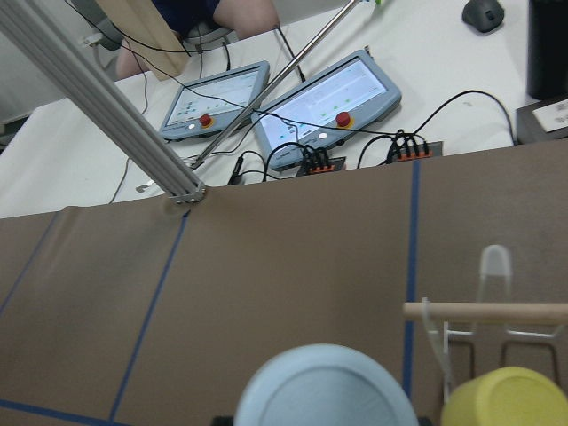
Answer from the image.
From the viewpoint of this photo, pixel (145, 363) is 59.2 cm away.
The additional distance from the camera to pixel (128, 223), beyond pixel (444, 187), is 25.1 cm.
The estimated depth of pixel (448, 180) from the camera is 55.4 cm.
As for pixel (338, 395) and pixel (514, 75), the farther away is pixel (514, 75).
